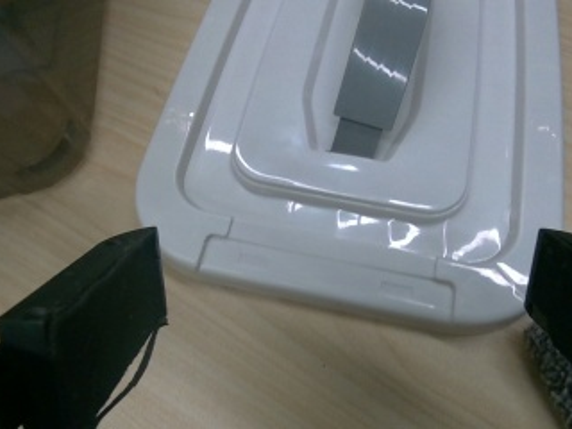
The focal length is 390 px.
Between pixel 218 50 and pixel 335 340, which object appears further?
pixel 218 50

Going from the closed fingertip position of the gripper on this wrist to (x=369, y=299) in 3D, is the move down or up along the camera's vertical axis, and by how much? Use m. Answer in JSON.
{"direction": "down", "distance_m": 0.024}

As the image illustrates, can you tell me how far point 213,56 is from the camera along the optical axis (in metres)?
0.190

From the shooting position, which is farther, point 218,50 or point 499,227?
point 218,50

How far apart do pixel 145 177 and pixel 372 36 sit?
4.17 inches

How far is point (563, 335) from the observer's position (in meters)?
0.075

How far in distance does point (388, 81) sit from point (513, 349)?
0.109m

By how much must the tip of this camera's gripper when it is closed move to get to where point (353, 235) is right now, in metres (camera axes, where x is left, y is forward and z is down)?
(-0.010, 0.040, 0.002)

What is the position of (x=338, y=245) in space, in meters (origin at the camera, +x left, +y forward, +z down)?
(-0.021, 0.149, 0.012)

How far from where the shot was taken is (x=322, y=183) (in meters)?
0.155

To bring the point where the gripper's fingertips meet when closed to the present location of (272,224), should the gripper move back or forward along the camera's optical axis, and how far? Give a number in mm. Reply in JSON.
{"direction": "forward", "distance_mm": 43}

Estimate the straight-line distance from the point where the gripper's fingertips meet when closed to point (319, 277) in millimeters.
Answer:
34

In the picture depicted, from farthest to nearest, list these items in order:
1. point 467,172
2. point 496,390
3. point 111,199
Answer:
point 111,199 > point 467,172 > point 496,390

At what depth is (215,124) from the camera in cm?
17.6

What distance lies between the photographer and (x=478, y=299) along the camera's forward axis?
0.430 feet

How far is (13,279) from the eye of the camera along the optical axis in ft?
0.536

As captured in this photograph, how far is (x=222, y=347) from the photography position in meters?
0.145

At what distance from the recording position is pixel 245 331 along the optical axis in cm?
14.7

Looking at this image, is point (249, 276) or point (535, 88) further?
point (535, 88)

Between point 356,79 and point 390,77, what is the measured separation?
0.51 inches

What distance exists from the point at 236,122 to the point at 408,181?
0.262 ft

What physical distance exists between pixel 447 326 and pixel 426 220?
0.040 meters

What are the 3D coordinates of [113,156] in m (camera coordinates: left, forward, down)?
(0.079, 0.183, -0.027)

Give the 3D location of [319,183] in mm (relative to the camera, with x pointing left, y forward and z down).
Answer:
(-13, 155, -12)

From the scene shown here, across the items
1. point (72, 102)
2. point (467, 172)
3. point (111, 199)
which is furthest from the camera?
point (72, 102)

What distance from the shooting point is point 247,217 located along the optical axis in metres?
0.157

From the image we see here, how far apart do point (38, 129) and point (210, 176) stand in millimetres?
85
